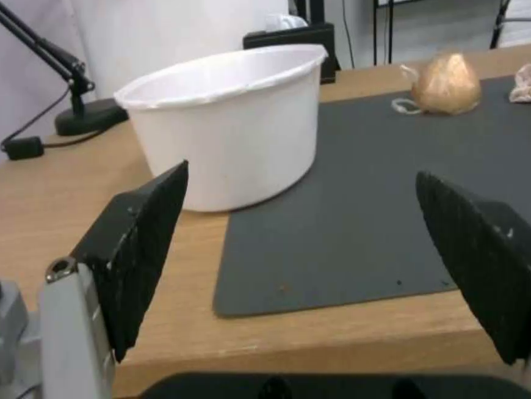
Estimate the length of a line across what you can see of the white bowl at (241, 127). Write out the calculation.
Real size ≈ 17.2 cm
Edge pixels: (144, 152), (317, 108)
Size in pixels = √((317 − 144)² + (152 − 108)²) = 179 px
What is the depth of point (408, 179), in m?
0.29
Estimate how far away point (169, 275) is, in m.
0.23
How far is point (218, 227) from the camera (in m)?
0.27
